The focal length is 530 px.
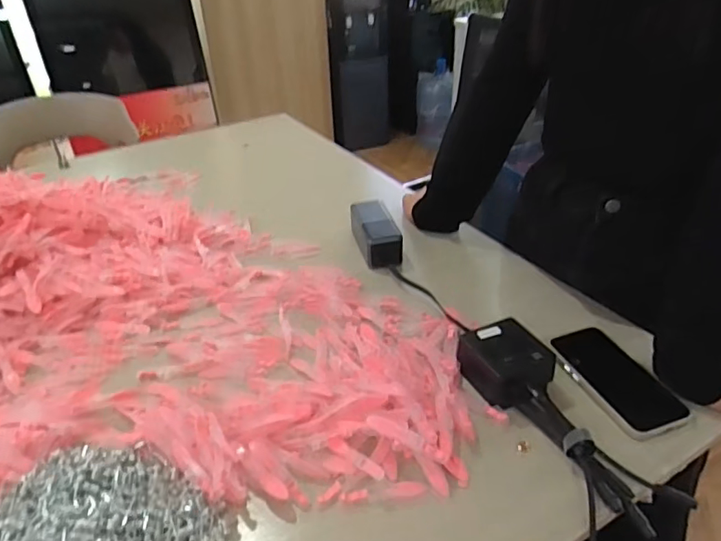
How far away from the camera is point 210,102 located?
2199 millimetres

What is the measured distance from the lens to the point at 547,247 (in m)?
0.699

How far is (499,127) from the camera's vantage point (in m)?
0.740

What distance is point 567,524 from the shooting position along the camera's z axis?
44.7cm

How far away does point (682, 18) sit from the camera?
533 millimetres

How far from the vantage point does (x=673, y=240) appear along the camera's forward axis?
552mm

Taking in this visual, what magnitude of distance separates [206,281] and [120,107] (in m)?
1.078

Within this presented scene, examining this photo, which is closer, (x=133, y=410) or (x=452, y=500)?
(x=452, y=500)

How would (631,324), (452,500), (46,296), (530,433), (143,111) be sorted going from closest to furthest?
1. (452,500)
2. (530,433)
3. (631,324)
4. (46,296)
5. (143,111)

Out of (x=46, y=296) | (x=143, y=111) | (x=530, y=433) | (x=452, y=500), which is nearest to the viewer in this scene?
(x=452, y=500)

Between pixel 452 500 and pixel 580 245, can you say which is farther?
pixel 580 245

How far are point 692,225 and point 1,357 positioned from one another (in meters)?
0.775

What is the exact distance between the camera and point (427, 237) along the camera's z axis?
842 millimetres

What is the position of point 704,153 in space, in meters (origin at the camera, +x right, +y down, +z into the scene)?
(0.329, -0.112, 0.517)

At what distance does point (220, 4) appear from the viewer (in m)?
2.433

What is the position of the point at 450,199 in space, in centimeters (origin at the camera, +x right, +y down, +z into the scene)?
(13.8, -10.8, 82.0)

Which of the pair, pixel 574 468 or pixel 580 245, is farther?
pixel 580 245

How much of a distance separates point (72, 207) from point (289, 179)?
1.474 feet

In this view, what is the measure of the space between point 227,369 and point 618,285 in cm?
45.8

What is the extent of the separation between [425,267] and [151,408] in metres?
0.416

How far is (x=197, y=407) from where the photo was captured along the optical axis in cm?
54.8

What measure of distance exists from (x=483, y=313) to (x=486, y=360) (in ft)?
0.512

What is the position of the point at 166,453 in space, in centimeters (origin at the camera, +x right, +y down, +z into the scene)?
(-18.6, 17.5, 50.7)
